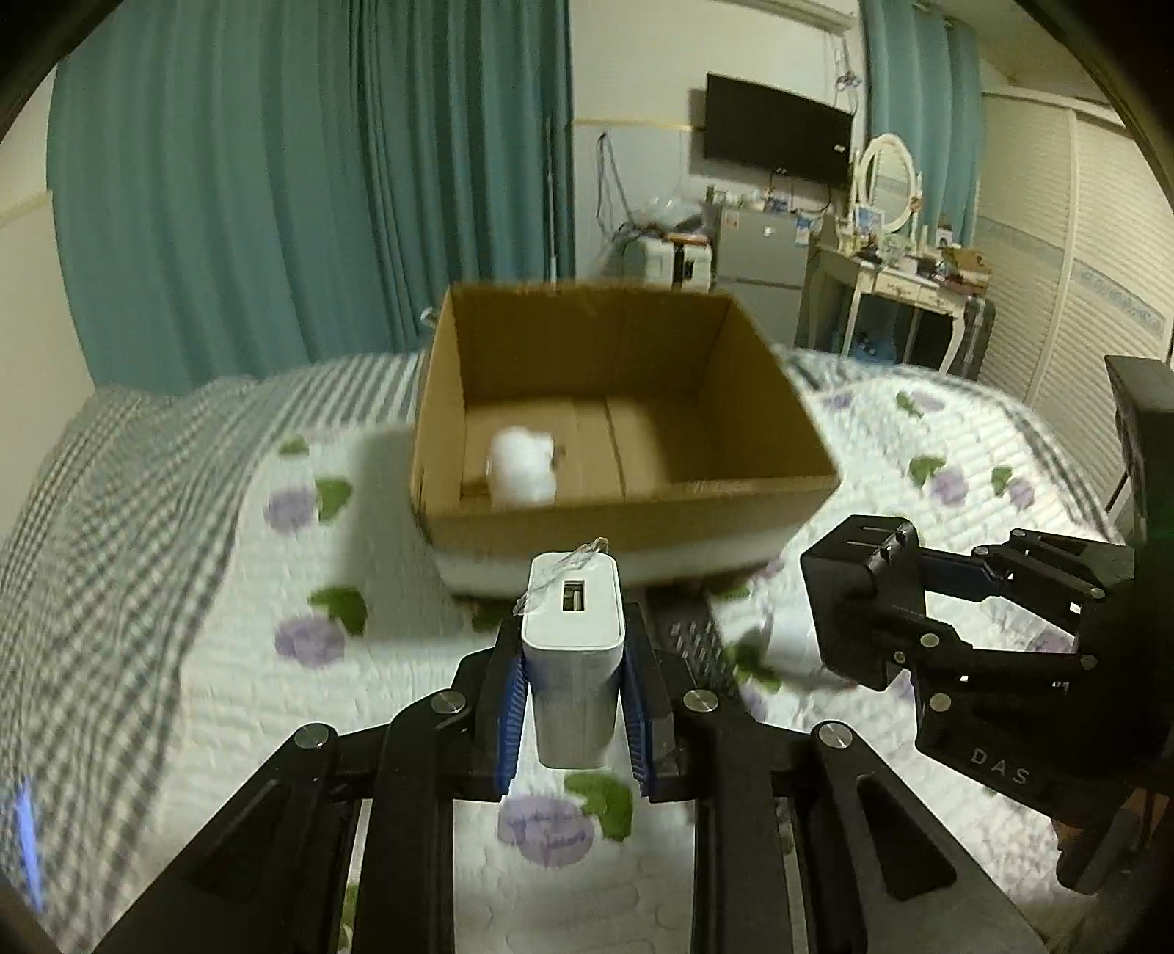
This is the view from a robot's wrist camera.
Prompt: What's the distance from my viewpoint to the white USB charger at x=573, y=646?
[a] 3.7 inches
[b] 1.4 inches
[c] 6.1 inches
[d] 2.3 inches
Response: [a]

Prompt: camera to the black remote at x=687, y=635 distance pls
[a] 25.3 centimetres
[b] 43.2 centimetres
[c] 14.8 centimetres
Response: [a]

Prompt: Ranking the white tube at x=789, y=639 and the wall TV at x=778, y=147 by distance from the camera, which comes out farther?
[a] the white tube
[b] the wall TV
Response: [b]

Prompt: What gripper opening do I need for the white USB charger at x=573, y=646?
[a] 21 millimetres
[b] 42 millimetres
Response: [a]

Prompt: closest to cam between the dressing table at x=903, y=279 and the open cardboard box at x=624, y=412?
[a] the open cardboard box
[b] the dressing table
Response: [a]

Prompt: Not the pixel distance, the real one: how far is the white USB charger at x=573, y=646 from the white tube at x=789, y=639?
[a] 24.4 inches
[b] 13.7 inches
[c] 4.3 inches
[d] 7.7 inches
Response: [d]

